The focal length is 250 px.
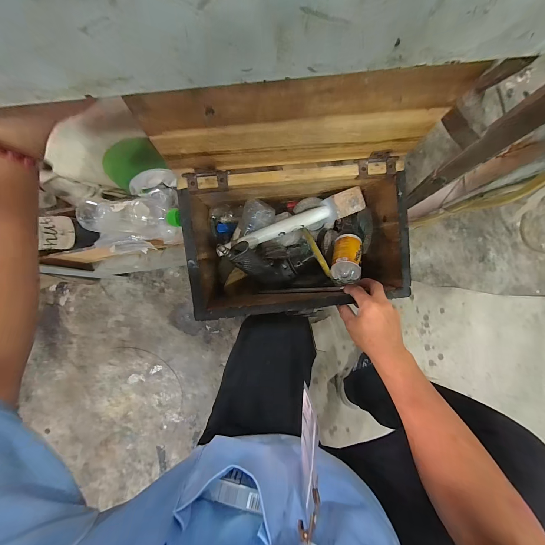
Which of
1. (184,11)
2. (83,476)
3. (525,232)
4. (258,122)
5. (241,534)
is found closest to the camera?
(184,11)

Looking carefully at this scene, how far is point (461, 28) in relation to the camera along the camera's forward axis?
11.1cm

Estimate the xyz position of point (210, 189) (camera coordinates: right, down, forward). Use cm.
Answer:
(-10.1, -13.6, 40.9)

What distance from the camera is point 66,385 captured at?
0.707 meters

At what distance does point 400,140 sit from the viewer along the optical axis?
37.6cm

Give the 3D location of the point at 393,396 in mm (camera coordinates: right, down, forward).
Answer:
(166, 170, 343)

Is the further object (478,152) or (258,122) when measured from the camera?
(478,152)

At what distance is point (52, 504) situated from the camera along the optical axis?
0.178 meters

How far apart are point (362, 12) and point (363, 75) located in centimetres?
19.5

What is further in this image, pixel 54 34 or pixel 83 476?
pixel 83 476

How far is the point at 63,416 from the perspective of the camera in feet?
2.339

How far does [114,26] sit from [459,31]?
14.6 cm

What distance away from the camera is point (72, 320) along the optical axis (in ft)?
2.399

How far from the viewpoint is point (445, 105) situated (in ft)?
1.003

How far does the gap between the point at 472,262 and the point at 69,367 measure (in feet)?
4.115

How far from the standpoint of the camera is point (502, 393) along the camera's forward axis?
0.744 meters

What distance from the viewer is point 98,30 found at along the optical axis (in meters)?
0.096

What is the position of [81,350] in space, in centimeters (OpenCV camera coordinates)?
(-56.6, 23.0, 74.2)

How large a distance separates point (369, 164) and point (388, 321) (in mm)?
257

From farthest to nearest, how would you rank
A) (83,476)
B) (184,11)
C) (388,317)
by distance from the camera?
(83,476) > (388,317) > (184,11)

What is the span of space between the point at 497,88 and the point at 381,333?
101.3cm

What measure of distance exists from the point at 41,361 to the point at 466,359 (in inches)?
49.22

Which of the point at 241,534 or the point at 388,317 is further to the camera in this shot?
the point at 388,317
